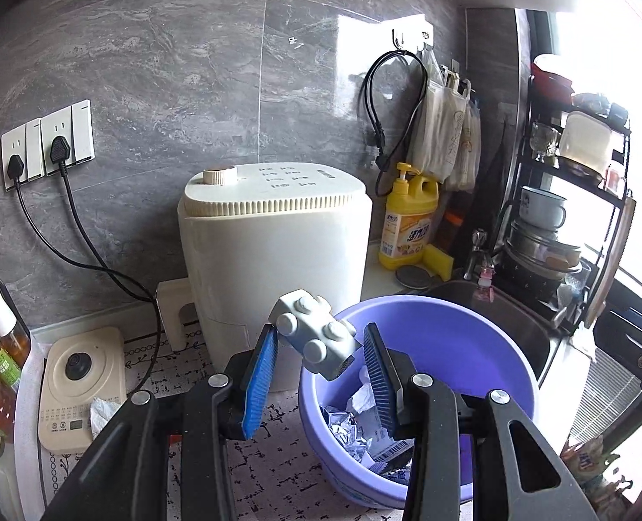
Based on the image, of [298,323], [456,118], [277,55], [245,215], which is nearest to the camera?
[298,323]

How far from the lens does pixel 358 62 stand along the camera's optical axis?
0.400m

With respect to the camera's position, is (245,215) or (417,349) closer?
(245,215)

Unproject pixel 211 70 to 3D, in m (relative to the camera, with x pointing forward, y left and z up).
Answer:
(0.291, 0.157, 0.276)

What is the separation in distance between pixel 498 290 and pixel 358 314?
1.683 feet

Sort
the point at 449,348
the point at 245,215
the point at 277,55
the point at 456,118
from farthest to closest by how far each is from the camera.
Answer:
the point at 456,118, the point at 277,55, the point at 449,348, the point at 245,215

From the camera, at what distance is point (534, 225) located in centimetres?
50.5

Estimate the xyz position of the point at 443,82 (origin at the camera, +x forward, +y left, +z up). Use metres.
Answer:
(0.453, -0.272, 0.398)

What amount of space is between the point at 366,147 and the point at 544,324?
1.825ft

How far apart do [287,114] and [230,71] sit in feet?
0.399

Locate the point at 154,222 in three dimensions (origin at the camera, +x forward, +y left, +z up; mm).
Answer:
(349, 253, 59)

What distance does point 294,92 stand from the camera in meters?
0.375

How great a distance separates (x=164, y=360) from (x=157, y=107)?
1.232 feet

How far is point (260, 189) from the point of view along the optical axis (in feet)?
0.770

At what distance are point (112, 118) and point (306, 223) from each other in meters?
0.322

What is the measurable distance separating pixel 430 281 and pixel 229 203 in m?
0.500

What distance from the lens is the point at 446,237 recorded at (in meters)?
0.680

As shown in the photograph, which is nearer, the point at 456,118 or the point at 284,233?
the point at 284,233

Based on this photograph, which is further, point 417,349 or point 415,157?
point 415,157

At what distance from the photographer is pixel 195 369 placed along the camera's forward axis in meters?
0.339

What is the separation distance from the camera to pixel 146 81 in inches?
9.71

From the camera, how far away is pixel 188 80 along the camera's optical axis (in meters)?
0.282

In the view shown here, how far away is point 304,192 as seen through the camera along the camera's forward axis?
22.8 cm
